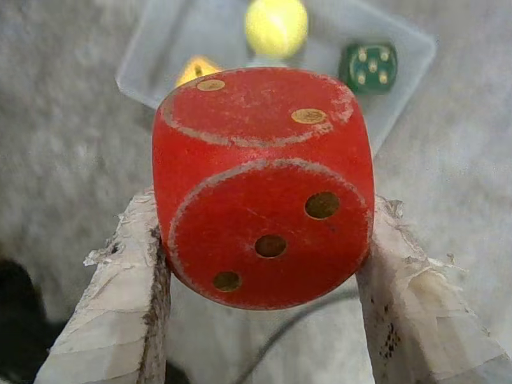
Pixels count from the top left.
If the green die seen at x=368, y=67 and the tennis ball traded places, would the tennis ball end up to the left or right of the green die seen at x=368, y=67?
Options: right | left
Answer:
right
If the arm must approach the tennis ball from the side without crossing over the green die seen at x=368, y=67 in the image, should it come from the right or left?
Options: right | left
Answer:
left
